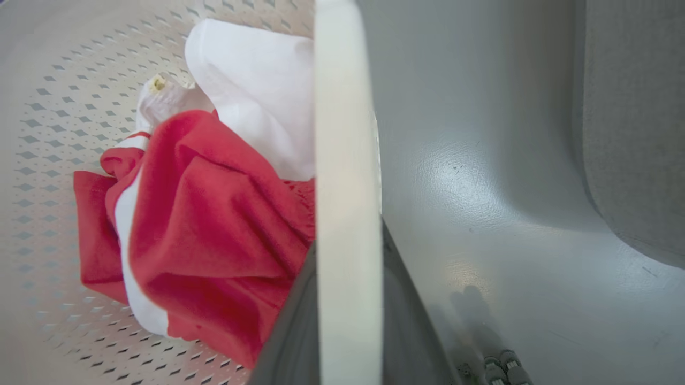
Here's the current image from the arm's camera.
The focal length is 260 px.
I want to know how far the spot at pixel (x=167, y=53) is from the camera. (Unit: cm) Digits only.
20.7
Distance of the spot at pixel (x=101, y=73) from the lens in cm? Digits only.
20.0
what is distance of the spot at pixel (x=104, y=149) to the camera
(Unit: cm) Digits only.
21.2
